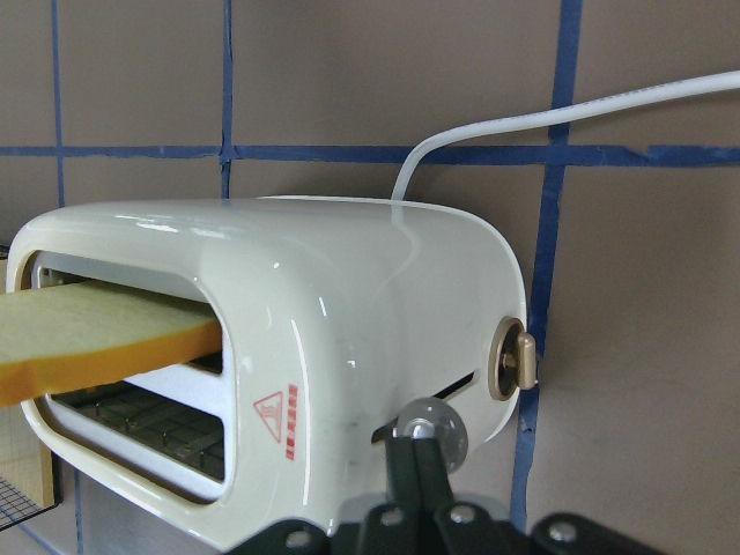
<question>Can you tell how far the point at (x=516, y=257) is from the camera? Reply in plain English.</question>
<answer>The point at (x=516, y=257) lies at roughly 286 millimeters from the camera.</answer>
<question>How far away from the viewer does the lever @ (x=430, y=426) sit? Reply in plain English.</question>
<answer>The distance from the camera to the lever @ (x=430, y=426) is 159 millimeters.</answer>
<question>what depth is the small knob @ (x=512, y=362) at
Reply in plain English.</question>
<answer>The distance between the camera and the small knob @ (x=512, y=362) comes out to 245 millimeters.</answer>
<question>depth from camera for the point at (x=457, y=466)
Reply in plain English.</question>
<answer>Relative to the camera, the point at (x=457, y=466) sits at a depth of 161 millimeters.</answer>
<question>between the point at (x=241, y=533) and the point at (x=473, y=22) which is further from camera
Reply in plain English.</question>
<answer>Depth comparison of the point at (x=241, y=533) and the point at (x=473, y=22): the farther is the point at (x=473, y=22).</answer>
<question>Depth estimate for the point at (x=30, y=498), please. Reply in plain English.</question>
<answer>Measured from the camera, the point at (x=30, y=498) is 618 millimeters away.</answer>
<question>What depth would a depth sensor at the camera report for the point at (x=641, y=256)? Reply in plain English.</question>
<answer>The range from the camera to the point at (x=641, y=256) is 252 millimeters.</answer>
